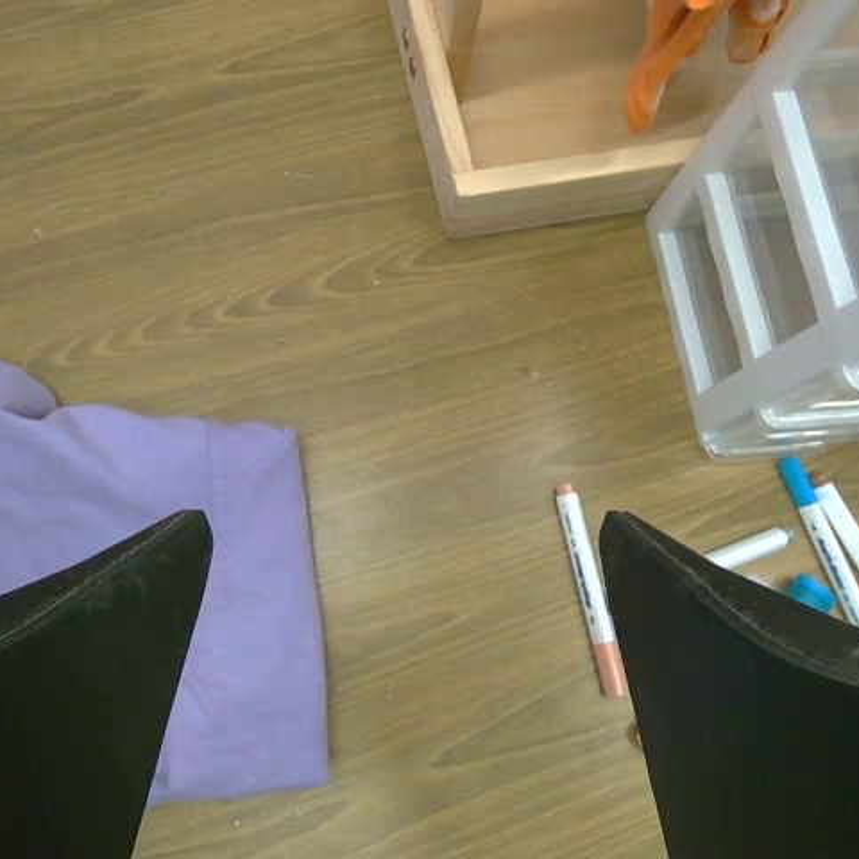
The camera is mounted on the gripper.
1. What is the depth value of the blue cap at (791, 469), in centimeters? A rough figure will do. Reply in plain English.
The range from the camera to the blue cap at (791, 469) is 43 centimetres.
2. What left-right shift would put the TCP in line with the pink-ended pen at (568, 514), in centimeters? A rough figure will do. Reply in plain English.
Lining my fingers up with the pink-ended pen at (568, 514) takes a sideways move of 9 centimetres right.
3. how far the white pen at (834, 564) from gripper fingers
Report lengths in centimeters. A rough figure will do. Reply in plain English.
Straight-line range from the fingertips to the white pen at (834, 564): 37 centimetres.
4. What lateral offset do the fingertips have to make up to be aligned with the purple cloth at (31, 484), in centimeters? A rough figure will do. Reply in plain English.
Measured sideways from the fingers, the position of the purple cloth is 20 centimetres left.
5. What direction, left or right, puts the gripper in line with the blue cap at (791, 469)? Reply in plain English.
Measured against the claw, the blue cap at (791, 469) lies right.
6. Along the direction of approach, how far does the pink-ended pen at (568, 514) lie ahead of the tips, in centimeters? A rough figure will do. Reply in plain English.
In the gripper's forward direction, the gap from the tips to the pink-ended pen at (568, 514) measures 15 centimetres.
